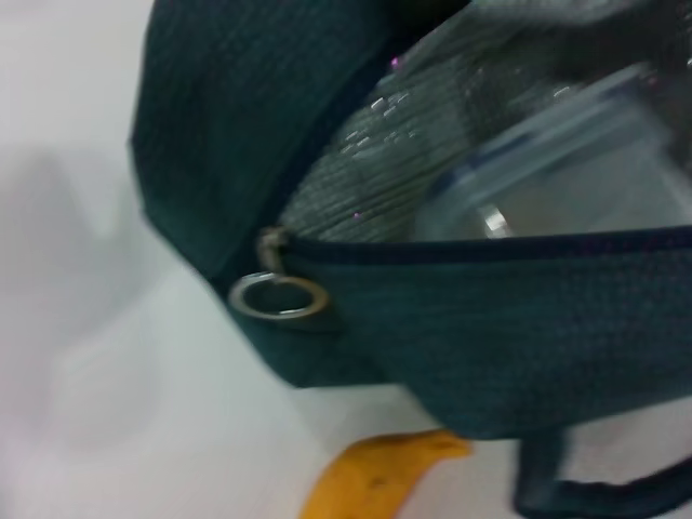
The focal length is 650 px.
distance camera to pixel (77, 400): 31.0cm
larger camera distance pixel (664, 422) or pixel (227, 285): pixel (664, 422)
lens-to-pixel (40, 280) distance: 33.1cm
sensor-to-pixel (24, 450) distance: 30.1cm
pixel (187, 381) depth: 31.5cm
